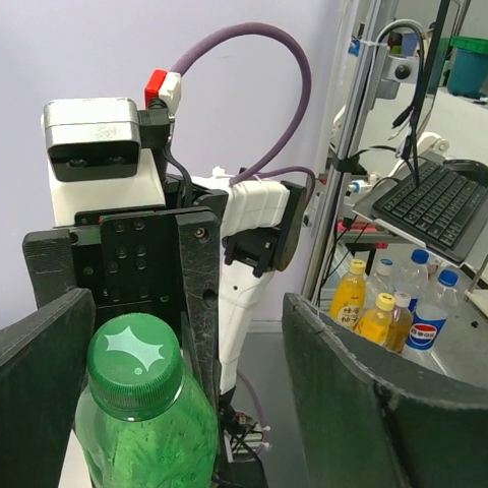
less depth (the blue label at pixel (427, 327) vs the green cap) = the green cap
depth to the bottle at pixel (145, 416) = 14.0 cm
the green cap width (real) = 2.9 cm
